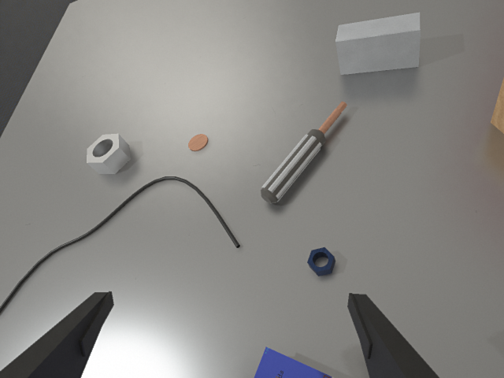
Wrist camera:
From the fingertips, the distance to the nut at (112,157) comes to 25.5 cm.
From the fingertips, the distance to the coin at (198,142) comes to 22.1 cm.
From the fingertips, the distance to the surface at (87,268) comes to 20.5 cm.
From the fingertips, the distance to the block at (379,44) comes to 25.8 cm.
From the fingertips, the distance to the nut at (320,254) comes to 10.2 cm.
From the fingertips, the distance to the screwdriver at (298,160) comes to 15.0 cm.
